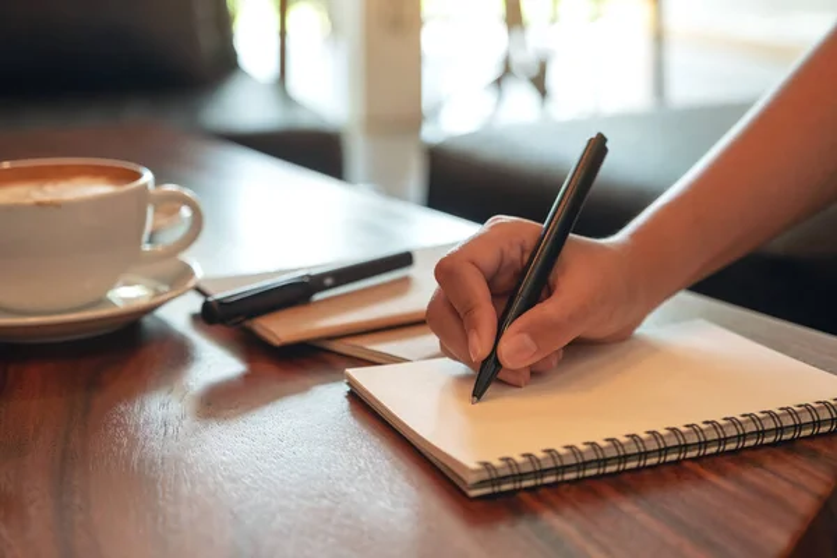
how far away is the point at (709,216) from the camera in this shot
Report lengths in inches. Approximately 29.4 in.
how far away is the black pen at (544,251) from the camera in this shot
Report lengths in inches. Approximately 25.5 in.
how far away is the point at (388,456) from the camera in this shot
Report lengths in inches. Approximately 23.3 in.
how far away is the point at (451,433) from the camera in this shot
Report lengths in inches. Approximately 23.2 in.
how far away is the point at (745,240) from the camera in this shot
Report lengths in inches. Approximately 30.1 in.
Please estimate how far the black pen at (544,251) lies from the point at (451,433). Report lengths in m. Around 0.104 m, point to point.
